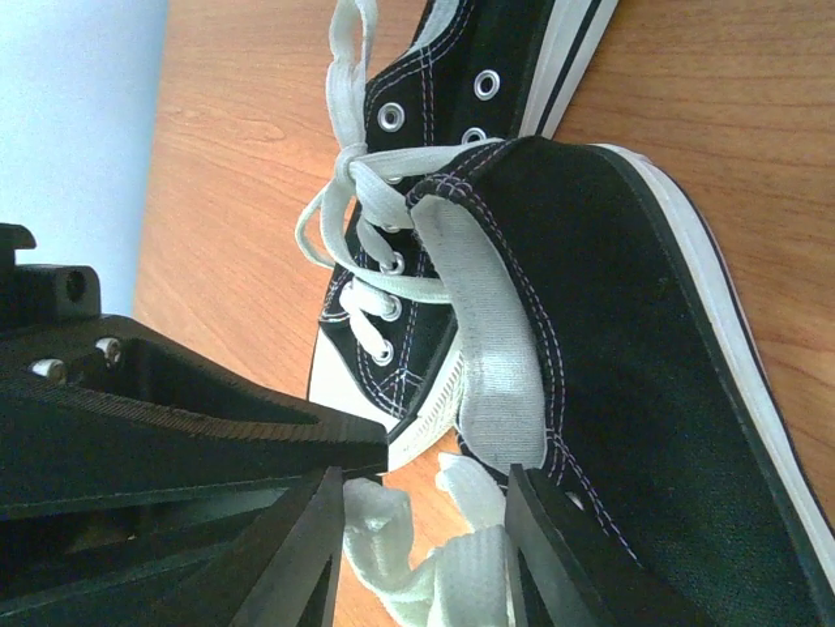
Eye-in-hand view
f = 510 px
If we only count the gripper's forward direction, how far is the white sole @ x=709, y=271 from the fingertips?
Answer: approx. 0.049 metres
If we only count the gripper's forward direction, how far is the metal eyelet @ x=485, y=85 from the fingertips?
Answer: approx. 0.104 metres
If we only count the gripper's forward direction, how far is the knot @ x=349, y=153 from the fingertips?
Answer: approx. 0.103 metres
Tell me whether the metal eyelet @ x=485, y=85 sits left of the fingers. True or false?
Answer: false
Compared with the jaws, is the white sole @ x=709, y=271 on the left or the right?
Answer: right
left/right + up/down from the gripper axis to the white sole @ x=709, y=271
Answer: right 0.071 metres, up 0.026 metres
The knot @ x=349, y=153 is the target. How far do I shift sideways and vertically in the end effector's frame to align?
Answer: left 0.026 metres, up 0.046 metres
